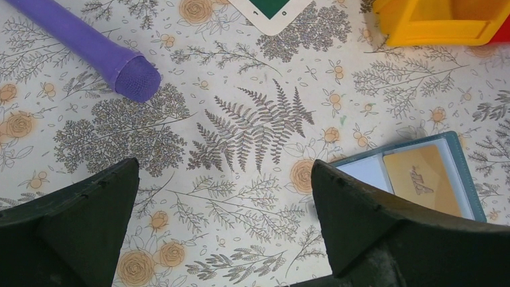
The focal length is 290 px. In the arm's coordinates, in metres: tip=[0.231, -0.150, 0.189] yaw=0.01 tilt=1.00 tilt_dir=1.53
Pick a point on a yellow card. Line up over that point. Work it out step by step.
Yellow card: at (414, 165)
Spot straight below the gripper: (211, 165)
Error right in the image ≈ 0.225 m
Error up in the image ≈ 0.000 m
Image right, in the arm's axes = (cos(yaw), sin(yaw)) = (cos(0.01), sin(0.01)) = (1.000, 0.010)
Image up, in the arm's axes = (-sin(yaw), cos(yaw)) = (-0.010, 1.000)
Move = error right × image right + error up × image up = 0.225 × (1.000, 0.010) + 0.000 × (-0.010, 1.000) = (0.225, 0.002) m
Goal = tip + move = (0.231, -0.150) + (0.225, 0.002) = (0.456, -0.148) m
Length of the move = √(0.225² + 0.002²) = 0.225 m
Already lined up (within 0.02 m)? 0.225 ≥ 0.02, so no
